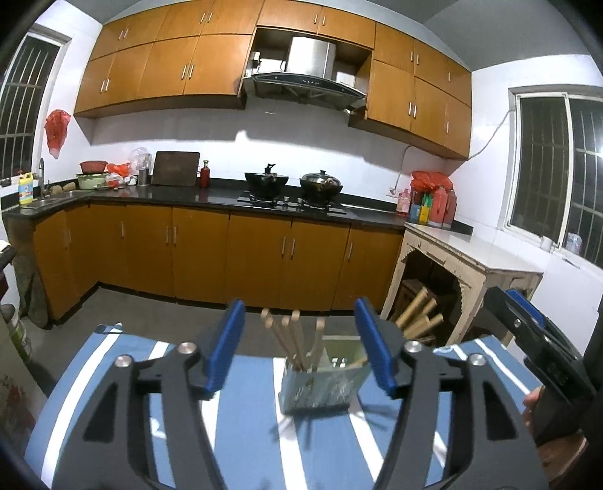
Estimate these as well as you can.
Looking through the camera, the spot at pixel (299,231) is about 144 centimetres away.
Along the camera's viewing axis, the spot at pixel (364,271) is 160 centimetres out.
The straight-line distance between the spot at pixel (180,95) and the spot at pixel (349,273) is 176 centimetres.
